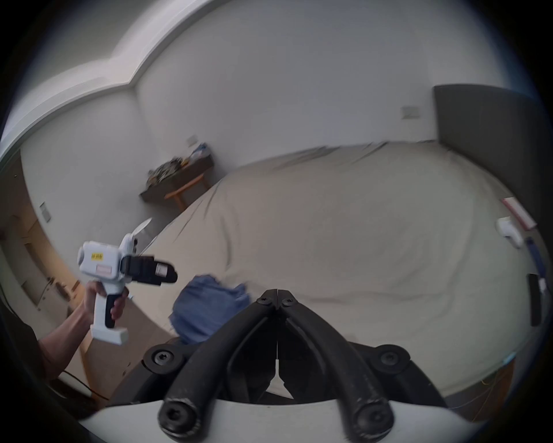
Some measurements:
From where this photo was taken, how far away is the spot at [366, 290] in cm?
28.1
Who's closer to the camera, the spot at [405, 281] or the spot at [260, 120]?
spot at [405, 281]
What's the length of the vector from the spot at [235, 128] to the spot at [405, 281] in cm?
167.4
